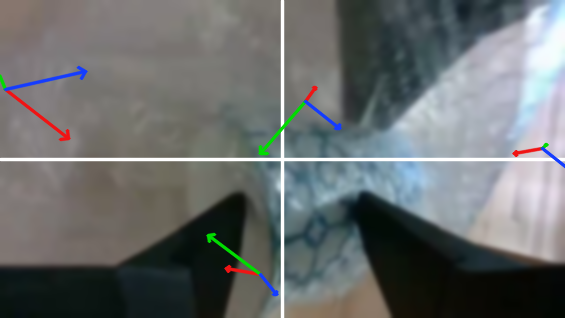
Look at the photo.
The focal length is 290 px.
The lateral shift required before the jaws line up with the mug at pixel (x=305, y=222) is 0.003 metres left.
